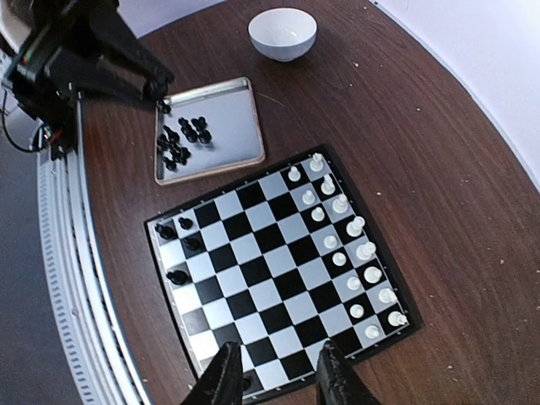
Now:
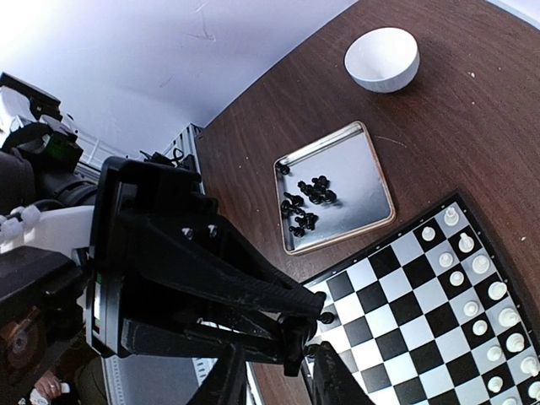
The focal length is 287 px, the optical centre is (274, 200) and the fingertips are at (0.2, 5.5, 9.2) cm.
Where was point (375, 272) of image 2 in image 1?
[242, 204]
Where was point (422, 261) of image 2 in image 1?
[286, 197]
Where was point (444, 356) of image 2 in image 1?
[306, 284]
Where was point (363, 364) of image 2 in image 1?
[227, 291]
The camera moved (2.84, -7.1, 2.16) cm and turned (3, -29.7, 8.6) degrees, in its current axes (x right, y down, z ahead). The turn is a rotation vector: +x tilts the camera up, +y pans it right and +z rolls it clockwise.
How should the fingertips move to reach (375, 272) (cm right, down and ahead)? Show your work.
In image 1: (242, 204)
Lens distortion: too large to triangulate
Depth by eye ≈ 32.4 cm
Right of the camera ≈ 12.2 cm
Down from the camera ≈ 8.8 cm
Offset = (right, down, depth) − fingertips = (12.2, 8.8, 32.4) − (0.2, 5.5, 9.2) = (12.0, 3.3, 23.2) cm
Would closing now pinch that exact spot? no
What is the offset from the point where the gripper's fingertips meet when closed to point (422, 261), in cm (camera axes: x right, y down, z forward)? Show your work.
In image 1: (286, 197)
Lens distortion: too large to triangulate
Depth by eye ≈ 29.4 cm
Right of the camera ≈ 16.9 cm
Down from the camera ≈ 7.0 cm
Offset = (right, down, depth) − fingertips = (16.9, 7.0, 29.4) − (0.2, 5.5, 9.2) = (16.7, 1.5, 20.2) cm
Would closing now pinch that exact spot? no
